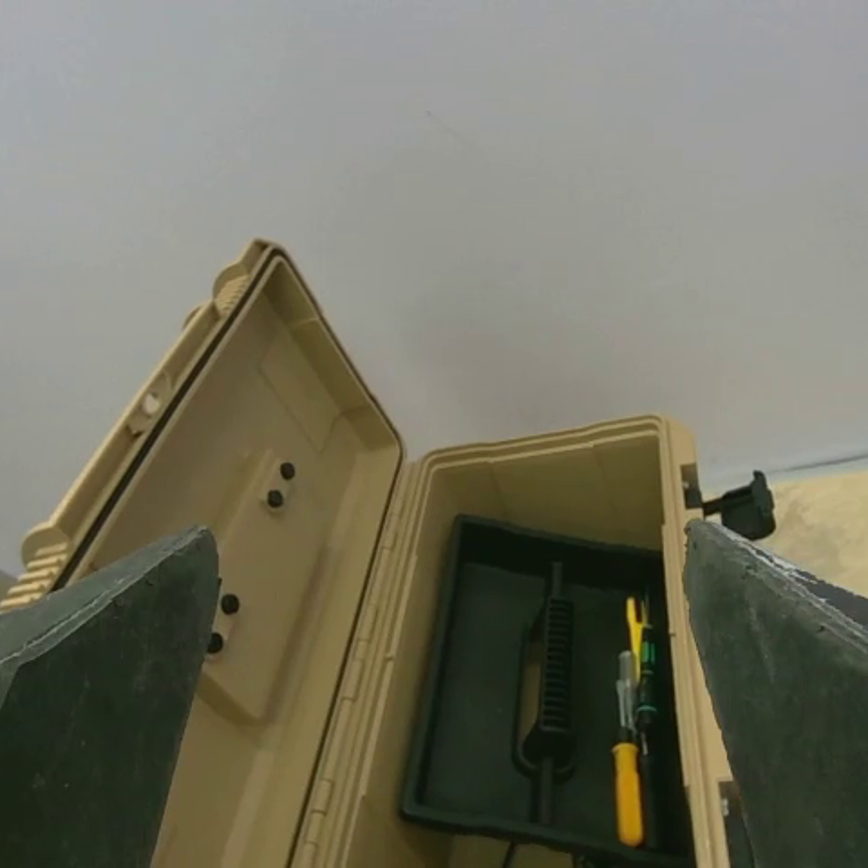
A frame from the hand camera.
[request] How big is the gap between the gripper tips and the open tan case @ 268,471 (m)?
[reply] 0.423 m
